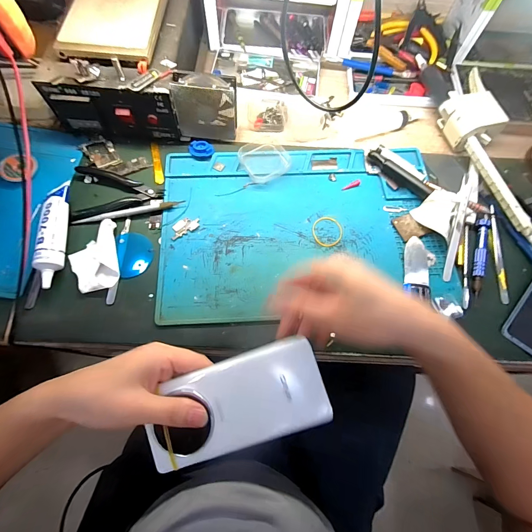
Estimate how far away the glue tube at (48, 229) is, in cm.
36.1
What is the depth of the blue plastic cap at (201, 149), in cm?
42.8
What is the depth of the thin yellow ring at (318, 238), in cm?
39.4
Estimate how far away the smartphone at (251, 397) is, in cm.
26.1
